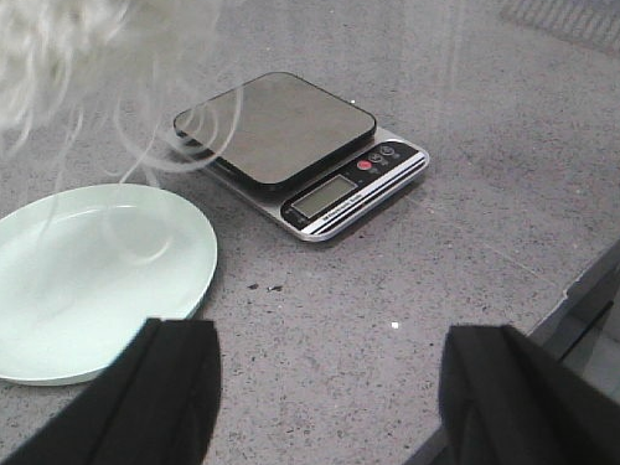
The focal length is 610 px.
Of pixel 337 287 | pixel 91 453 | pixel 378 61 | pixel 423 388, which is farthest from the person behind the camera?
pixel 378 61

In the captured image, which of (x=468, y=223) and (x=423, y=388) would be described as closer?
(x=423, y=388)

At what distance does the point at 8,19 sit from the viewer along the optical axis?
0.945ft

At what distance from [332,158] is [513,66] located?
0.290 meters

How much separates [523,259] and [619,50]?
379 mm

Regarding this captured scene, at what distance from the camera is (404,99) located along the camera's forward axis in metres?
0.619

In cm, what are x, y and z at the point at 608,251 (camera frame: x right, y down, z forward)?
(22.3, 1.4, 44.9)

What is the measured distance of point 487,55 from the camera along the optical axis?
68.2cm

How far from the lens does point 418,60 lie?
681 mm

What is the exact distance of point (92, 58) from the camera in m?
0.309

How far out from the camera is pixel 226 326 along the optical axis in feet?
1.348

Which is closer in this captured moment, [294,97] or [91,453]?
[91,453]

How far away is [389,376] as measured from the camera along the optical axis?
37.7cm

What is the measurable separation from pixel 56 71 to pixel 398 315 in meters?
0.252

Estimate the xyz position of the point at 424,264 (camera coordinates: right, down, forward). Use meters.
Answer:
(0.085, 0.024, 0.445)

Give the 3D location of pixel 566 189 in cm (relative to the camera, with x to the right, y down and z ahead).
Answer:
(21.4, -3.6, 50.2)

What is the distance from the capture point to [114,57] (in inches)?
12.51

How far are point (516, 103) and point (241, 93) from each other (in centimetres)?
27.4

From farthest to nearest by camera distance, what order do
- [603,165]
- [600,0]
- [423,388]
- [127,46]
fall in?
[600,0] > [603,165] > [423,388] > [127,46]

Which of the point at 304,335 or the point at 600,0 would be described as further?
the point at 600,0

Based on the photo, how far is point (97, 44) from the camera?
1.002ft

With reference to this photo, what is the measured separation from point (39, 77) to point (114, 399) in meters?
0.254

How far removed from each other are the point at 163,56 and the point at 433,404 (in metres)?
0.255
